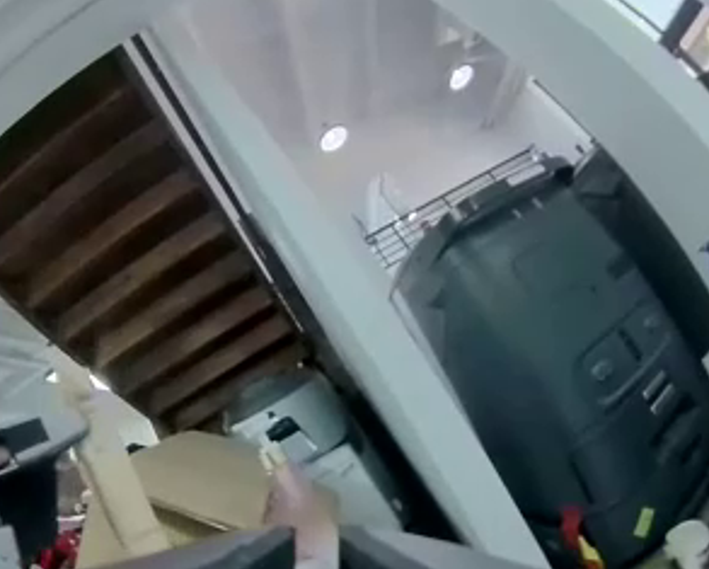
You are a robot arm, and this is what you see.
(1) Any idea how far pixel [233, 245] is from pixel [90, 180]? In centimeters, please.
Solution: 81.1 cm.
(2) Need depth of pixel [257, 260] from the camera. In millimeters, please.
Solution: 2010 mm.
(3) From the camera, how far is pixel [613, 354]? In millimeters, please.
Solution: 729 mm.
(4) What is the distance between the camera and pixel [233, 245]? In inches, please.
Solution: 77.8 in.
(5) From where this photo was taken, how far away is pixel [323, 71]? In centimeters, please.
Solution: 508.4 cm.
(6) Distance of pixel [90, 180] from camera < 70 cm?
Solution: No.
